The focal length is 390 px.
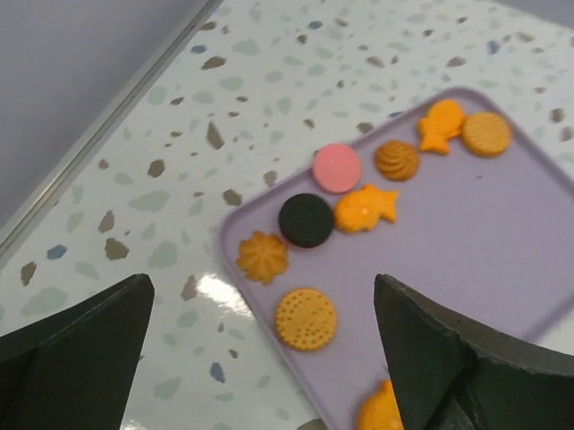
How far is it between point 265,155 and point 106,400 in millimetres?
278

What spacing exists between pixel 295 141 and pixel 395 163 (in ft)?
0.309

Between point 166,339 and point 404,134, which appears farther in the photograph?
point 404,134

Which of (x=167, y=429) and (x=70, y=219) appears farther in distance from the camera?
(x=70, y=219)

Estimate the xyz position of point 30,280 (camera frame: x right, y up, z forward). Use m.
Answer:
(-0.205, -0.053, 0.305)

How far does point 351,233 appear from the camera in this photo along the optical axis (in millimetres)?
329

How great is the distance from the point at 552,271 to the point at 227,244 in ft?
0.910

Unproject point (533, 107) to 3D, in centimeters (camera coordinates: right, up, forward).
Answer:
(25.5, 11.1, 40.3)

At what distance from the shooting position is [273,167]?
35.8 centimetres

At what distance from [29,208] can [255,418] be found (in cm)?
26.5

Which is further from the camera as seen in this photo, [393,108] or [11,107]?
[393,108]

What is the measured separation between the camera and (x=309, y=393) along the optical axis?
28.1 cm

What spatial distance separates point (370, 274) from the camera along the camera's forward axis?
1.042 ft

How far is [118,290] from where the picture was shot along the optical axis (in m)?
0.123

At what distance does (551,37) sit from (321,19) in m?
0.263

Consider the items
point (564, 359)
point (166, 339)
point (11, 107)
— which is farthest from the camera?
point (11, 107)

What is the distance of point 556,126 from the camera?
1.294 ft

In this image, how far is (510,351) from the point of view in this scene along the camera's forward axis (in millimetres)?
78

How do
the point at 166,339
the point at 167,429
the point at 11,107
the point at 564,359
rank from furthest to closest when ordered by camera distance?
the point at 11,107
the point at 166,339
the point at 167,429
the point at 564,359

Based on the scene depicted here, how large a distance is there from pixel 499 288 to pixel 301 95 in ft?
0.831

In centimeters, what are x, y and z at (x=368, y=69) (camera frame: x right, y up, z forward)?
(8.6, 15.3, 41.2)

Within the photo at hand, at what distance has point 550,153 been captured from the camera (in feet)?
1.247

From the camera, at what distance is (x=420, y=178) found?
35.8 cm
